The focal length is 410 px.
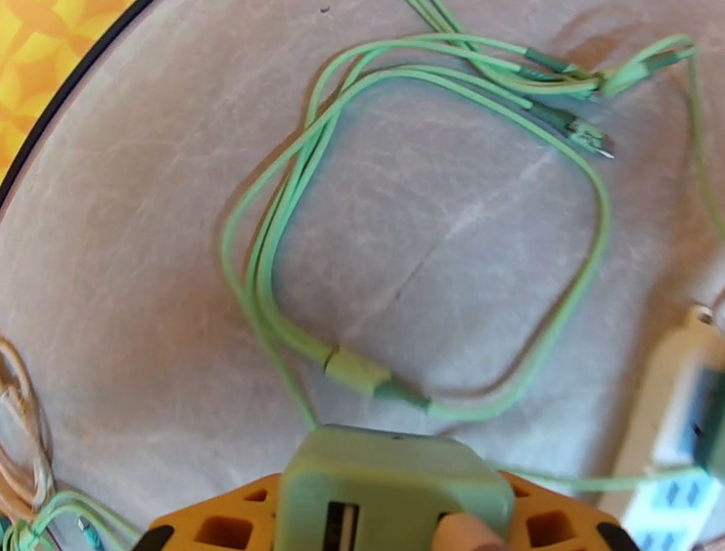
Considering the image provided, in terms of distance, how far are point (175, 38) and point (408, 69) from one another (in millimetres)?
139

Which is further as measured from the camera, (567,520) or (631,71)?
(631,71)

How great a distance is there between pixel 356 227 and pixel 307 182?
28mm

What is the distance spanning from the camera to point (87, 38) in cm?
20.2

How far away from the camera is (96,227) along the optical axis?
18.8cm

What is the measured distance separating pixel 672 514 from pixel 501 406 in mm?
92

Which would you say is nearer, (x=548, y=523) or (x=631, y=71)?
(x=548, y=523)

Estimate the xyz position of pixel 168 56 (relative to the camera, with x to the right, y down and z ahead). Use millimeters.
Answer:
(-110, -123, 186)

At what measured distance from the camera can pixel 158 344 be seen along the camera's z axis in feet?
0.578

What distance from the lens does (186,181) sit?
0.177m

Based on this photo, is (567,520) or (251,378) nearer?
(567,520)

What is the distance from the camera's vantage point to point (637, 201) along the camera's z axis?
139 mm

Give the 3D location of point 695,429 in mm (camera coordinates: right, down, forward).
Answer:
(122, 56, 103)

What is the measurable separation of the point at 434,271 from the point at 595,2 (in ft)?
0.535

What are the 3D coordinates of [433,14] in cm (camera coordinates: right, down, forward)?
(3.1, -11.9, 15.7)

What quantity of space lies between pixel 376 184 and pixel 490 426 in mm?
104

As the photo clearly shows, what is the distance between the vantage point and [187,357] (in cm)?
17.3

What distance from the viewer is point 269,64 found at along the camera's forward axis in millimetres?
172

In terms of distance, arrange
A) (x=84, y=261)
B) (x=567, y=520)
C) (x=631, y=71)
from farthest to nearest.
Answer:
(x=84, y=261) > (x=631, y=71) > (x=567, y=520)

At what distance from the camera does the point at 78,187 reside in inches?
7.64

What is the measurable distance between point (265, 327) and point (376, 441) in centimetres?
10.0

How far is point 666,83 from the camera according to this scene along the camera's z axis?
5.36 inches

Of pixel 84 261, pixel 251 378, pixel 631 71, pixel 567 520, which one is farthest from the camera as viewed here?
pixel 84 261
